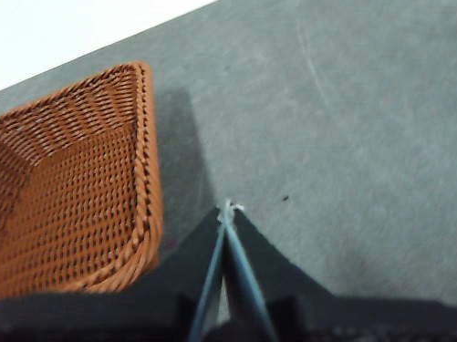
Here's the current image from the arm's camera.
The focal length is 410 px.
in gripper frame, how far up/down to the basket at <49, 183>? 115mm down
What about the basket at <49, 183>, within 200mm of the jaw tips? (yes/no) no
